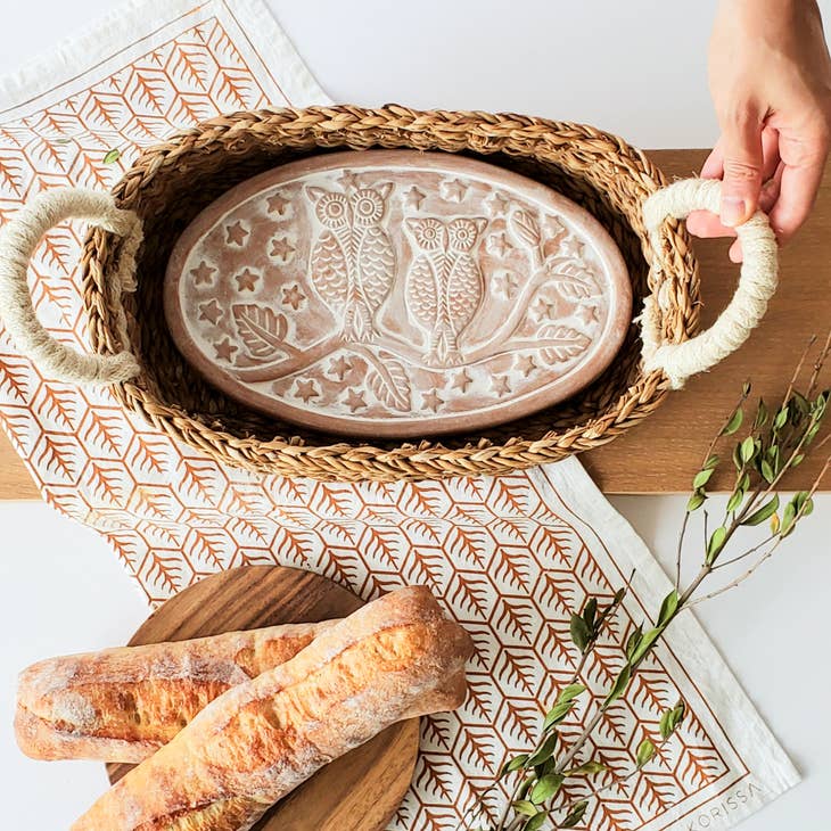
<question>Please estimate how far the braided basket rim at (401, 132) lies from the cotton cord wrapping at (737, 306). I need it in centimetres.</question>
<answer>21.7 centimeters</answer>
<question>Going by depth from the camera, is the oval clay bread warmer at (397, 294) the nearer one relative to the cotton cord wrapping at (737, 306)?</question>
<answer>no</answer>
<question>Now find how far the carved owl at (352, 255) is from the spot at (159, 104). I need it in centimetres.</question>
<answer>14.4 centimeters</answer>
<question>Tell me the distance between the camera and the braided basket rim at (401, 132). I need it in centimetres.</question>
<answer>77.4 centimeters</answer>
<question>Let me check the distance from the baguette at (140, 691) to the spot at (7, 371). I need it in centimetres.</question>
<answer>19.6 centimeters</answer>
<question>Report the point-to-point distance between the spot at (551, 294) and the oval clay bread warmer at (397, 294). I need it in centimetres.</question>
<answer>8.8 centimeters</answer>
